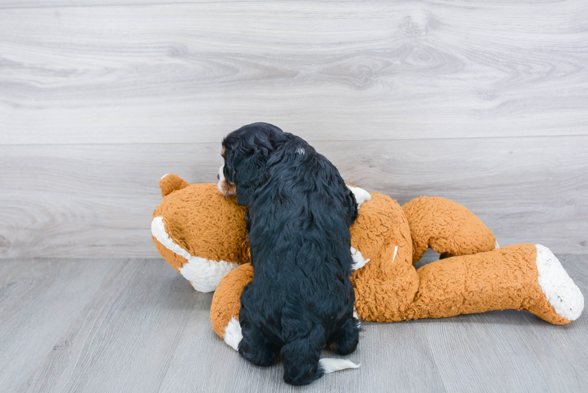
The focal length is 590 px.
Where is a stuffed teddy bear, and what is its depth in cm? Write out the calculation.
Position in the image: (376, 258)
Edges: (151, 231), (577, 288)
Size in the image = sqrt((577 - 151)^2 + (288 - 231)^2) = 430 px
Physical size: about 54.0 cm
Distance = focal length * physical size / size in the image = 590 * 54.0 / 430 = 74.1 cm
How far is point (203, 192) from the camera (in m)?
0.783
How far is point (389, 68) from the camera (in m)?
0.832
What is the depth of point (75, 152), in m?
0.901
